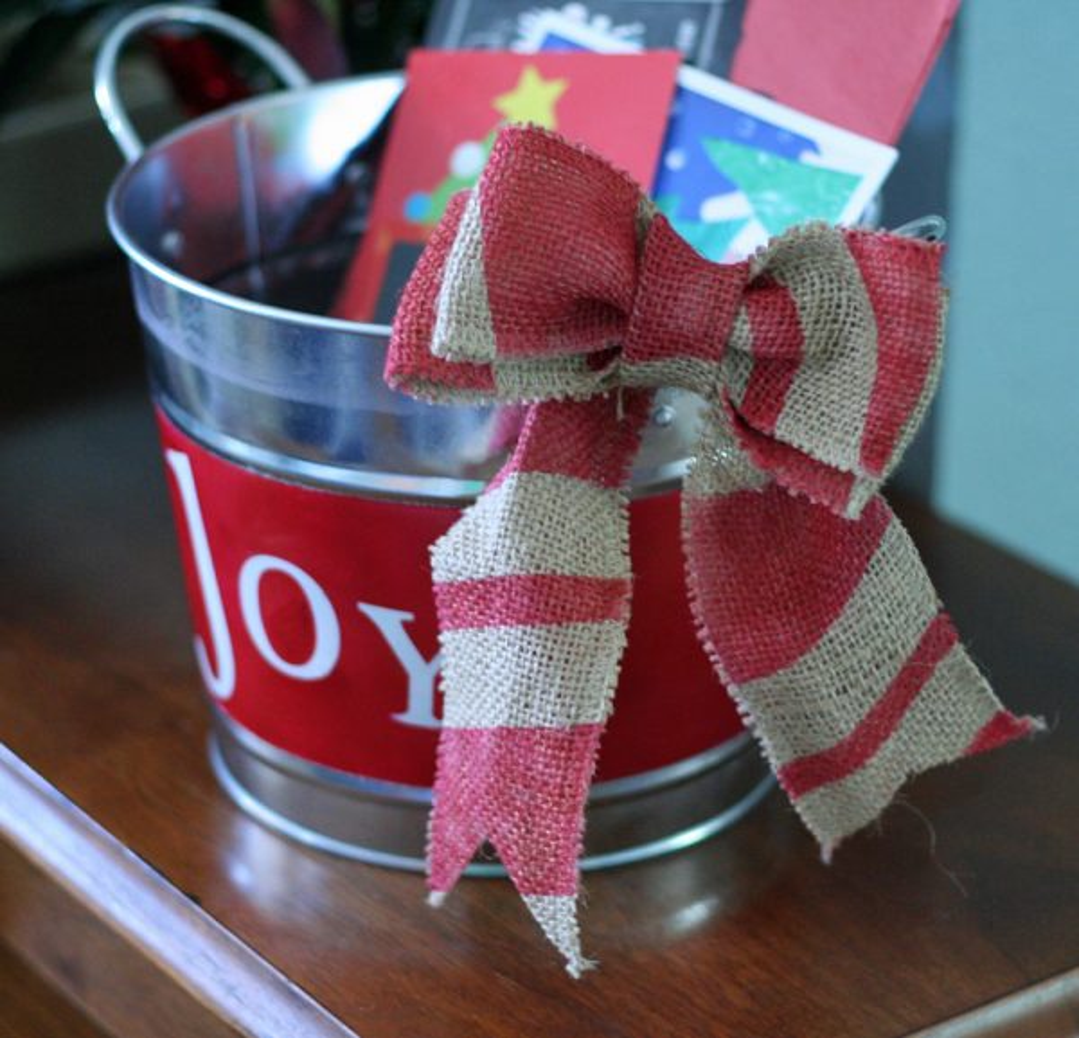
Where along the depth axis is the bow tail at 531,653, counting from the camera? 27.4 in
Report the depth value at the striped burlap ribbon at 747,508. 28.1 in
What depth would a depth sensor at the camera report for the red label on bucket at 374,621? 30.1 in
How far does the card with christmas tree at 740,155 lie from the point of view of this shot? 33.6 in
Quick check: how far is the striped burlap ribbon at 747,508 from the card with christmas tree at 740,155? 7.2 in
